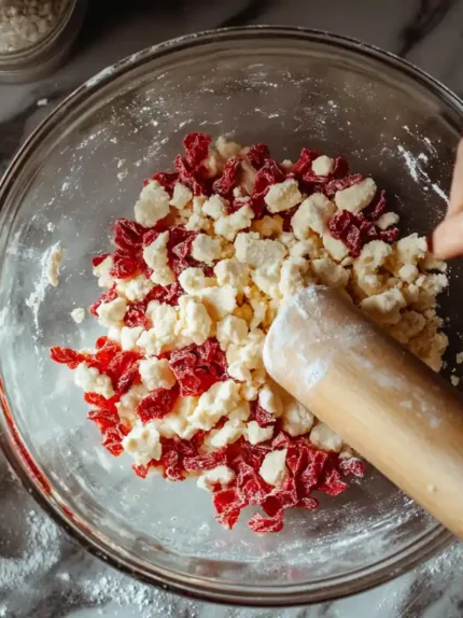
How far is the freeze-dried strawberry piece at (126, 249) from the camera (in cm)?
59.4
